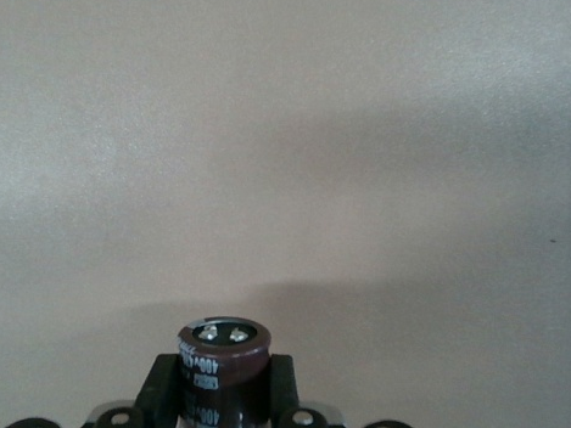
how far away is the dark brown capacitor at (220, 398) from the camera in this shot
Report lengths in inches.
5.5 in.
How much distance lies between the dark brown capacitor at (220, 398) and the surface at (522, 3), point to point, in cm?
19.1 cm.
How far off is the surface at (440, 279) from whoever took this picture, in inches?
8.4 in.
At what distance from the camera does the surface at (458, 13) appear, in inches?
7.8 in.
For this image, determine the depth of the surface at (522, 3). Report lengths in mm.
198 mm.
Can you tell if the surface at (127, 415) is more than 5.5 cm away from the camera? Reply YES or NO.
YES.
